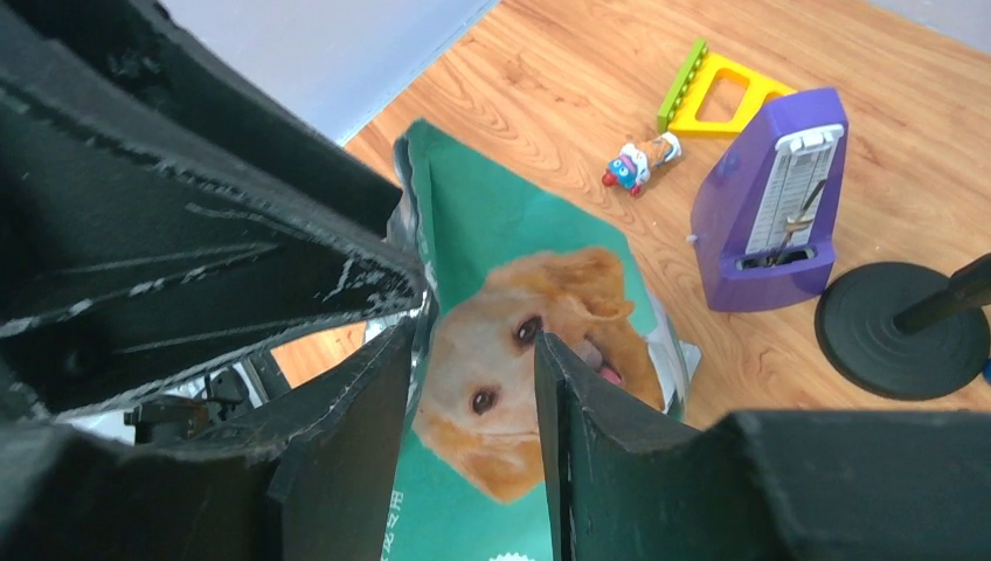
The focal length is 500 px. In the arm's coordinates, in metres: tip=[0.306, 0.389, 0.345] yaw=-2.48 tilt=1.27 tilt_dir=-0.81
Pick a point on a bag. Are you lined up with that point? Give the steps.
Bag: at (527, 262)
Going straight down, the gripper lands at: (515, 371)
Error right in the image ~ 0.009 m
Error up in the image ~ 0.038 m
Image right, in the arm's axes = (cos(yaw), sin(yaw)) = (cos(-2.48), sin(-2.48)) = (-0.789, -0.614)
Image up, in the arm's axes = (-sin(yaw), cos(yaw)) = (0.614, -0.789)
Move = error right * image right + error up * image up = 0.009 * (-0.789, -0.614) + 0.038 * (0.614, -0.789) = (0.016, -0.036) m
Target = tip + move = (0.306, 0.389) + (0.016, -0.036) = (0.322, 0.353) m
Distance to move = sqrt(0.016**2 + (-0.036)**2) = 0.039 m
Lined up (within 0.02 m)? 0.039 >= 0.02, so no
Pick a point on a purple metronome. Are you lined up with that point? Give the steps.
Purple metronome: at (769, 193)
Going straight down, the gripper lands at: (515, 371)
Error right in the image ~ 0.136 m
Error up in the image ~ 0.129 m
Image right, in the arm's axes = (cos(yaw), sin(yaw)) = (cos(-2.48), sin(-2.48)) = (-0.789, -0.614)
Image up, in the arm's axes = (-sin(yaw), cos(yaw)) = (0.614, -0.789)
Move = error right * image right + error up * image up = 0.136 * (-0.789, -0.614) + 0.129 * (0.614, -0.789) = (-0.028, -0.185) m
Target = tip + move = (0.306, 0.389) + (-0.028, -0.185) = (0.278, 0.204) m
Distance to move = sqrt((-0.028)**2 + (-0.185)**2) = 0.187 m
Lined up (within 0.02 m)? 0.187 >= 0.02, so no
